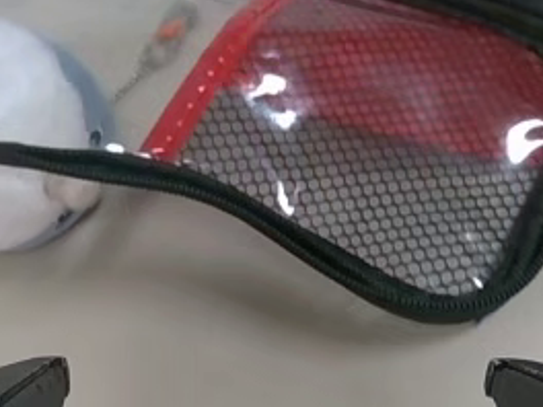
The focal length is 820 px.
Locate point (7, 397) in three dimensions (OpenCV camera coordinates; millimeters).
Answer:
(-25, 19, 74)

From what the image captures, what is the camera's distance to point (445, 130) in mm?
221

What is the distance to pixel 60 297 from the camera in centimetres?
22.0

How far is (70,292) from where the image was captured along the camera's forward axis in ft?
0.720

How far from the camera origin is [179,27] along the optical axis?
260mm

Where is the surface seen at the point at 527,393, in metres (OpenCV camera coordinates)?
(0.030, 0.022, 0.095)

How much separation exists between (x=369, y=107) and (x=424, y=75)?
0.020 metres

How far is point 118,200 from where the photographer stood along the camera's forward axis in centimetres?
23.2

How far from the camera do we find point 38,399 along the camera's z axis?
0.083m

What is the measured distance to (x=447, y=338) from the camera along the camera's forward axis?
0.183 m

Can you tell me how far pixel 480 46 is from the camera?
0.784 feet

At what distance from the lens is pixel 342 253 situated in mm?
195

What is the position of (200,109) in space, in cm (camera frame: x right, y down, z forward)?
(-2.0, -2.6, 23.3)
